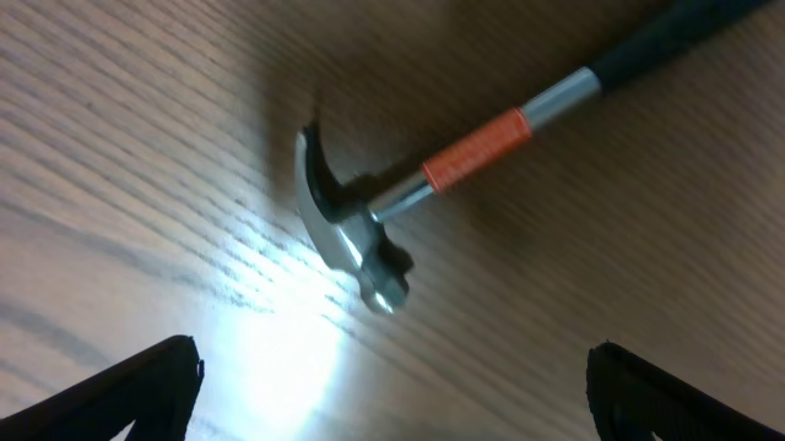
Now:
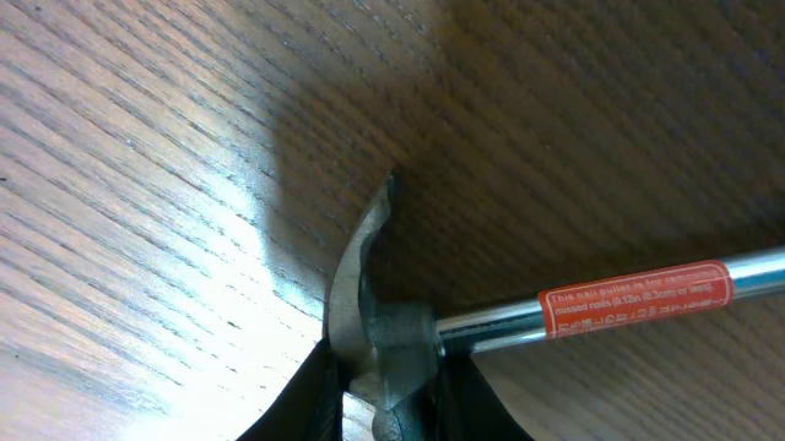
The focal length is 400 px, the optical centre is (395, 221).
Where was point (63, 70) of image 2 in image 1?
[131, 30]
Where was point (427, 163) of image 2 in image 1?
[357, 75]
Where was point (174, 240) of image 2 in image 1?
[199, 140]
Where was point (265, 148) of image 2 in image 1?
[257, 72]
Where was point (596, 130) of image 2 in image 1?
[457, 47]
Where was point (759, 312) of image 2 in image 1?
[586, 167]
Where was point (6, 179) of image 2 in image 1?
[91, 104]
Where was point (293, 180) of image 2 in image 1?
[275, 93]
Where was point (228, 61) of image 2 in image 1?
[233, 18]
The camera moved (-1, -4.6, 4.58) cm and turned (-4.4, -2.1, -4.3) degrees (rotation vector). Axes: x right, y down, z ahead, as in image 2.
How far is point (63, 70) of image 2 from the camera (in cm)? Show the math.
Same point in image 1: (131, 30)
Lens distortion: small
Corrected for the turn = (131, 30) rotated by (4.4, 2.1, 4.3) degrees = (157, -24)
Disparity in x = 157 - 63 = 94 px
Pixels from centre = 157 - 395 = -238 px
Depth = (focal length · move right - pixels from centre · move ahead) / disparity = (400 · (-1) - (-238) · 4.58) / 94 = (-400 - (-1090.04)) / 94 = 690.04 / 94 = 7.3 cm
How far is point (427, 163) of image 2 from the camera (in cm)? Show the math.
Same point in image 1: (357, 75)
Lens distortion: small
Corrected for the turn = (357, 75) rotated by (4.4, 2.1, 4.3) degrees = (383, 38)
Disparity in y = 38 - 163 = -125 px
Pixels from centre = 38 - 221 = -183 px
Depth = (focal length · move down - pixels from centre · move ahead) / disparity = (400 · (-4.6) - (-183) · 4.58) / (-125) = (-1840 - (-838.14)) / (-125) = -1001.86 / (-125) = 8.0 cm
